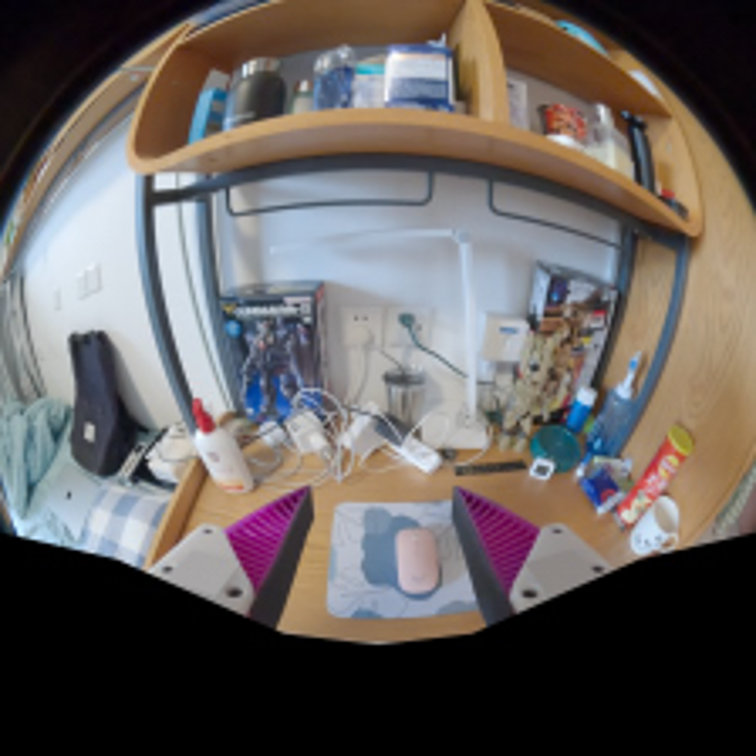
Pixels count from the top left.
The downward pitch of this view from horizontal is 33°.
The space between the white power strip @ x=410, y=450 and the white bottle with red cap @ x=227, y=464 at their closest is 27 cm.
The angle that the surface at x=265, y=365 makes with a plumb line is 1°.
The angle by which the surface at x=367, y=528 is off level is 0°.
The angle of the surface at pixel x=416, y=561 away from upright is 78°.
